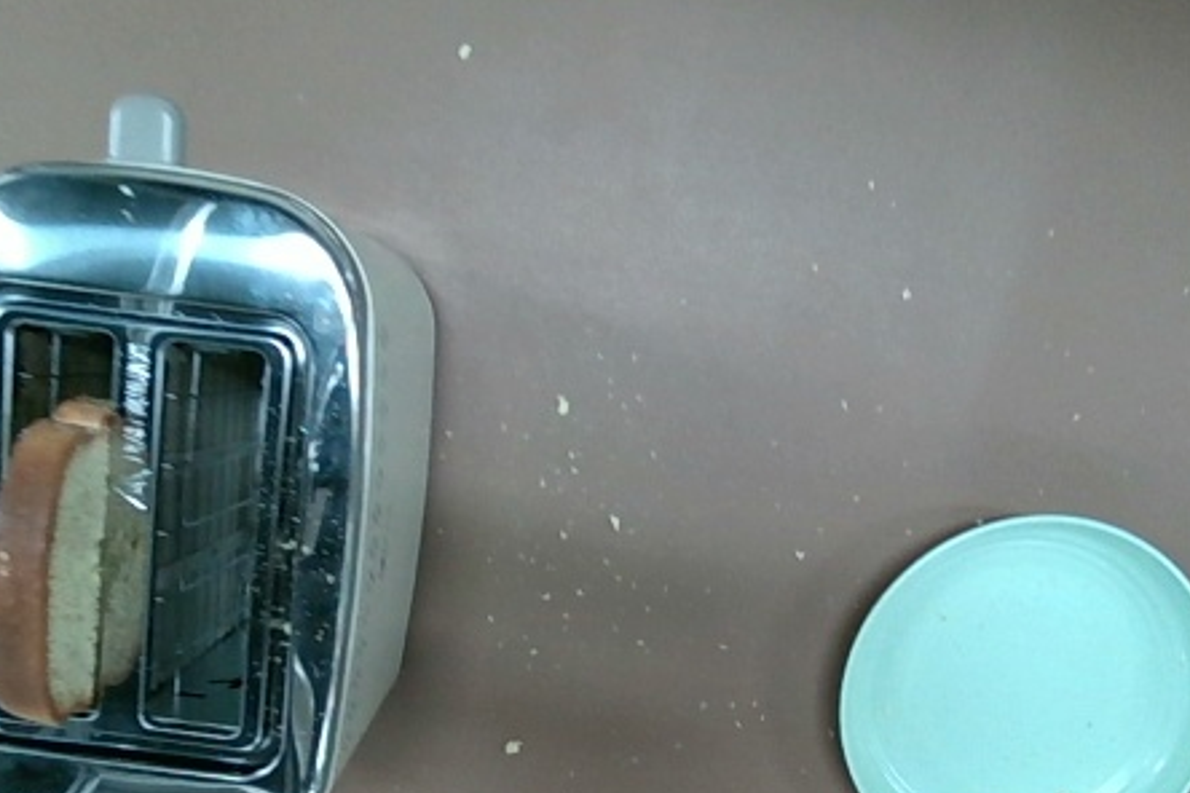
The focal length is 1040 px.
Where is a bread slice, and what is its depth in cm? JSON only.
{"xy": [68, 542], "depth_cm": 32.4}
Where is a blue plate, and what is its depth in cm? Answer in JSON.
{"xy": [1033, 673], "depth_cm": 54.8}
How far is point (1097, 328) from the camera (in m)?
0.523
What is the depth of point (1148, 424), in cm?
53.1
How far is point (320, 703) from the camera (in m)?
0.372
